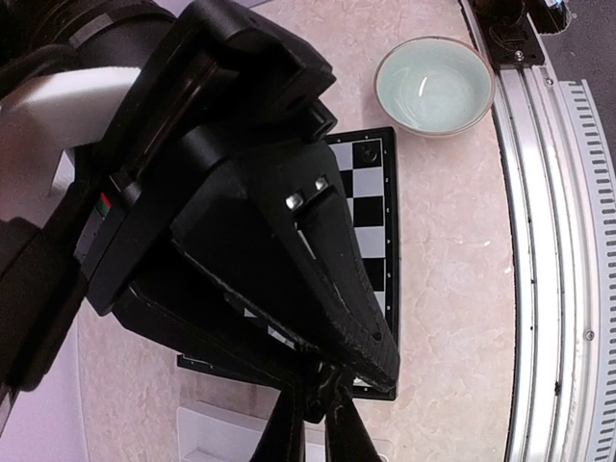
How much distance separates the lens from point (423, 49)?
0.308m

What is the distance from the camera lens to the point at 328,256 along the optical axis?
88 mm

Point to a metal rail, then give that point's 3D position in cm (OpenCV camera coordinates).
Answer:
(549, 250), at (23.5, 1.9, 27.6)

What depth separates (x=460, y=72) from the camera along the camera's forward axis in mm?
306

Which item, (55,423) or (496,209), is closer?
(496,209)

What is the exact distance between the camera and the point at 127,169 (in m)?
0.069

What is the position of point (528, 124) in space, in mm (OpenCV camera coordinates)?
(237, -115, 302)

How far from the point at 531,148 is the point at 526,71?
0.332 ft

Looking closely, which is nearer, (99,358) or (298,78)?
(298,78)

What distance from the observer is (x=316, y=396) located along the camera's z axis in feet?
0.299

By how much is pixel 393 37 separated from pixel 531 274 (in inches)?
13.09

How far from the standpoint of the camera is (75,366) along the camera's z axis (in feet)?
1.774

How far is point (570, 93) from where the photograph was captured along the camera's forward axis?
0.283 m

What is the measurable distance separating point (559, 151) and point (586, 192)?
0.052 m

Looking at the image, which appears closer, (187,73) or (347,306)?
(187,73)

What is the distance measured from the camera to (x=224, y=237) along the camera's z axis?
67mm

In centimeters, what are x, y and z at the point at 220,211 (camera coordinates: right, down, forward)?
(-1.7, -0.4, 6.4)

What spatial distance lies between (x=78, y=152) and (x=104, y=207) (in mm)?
15
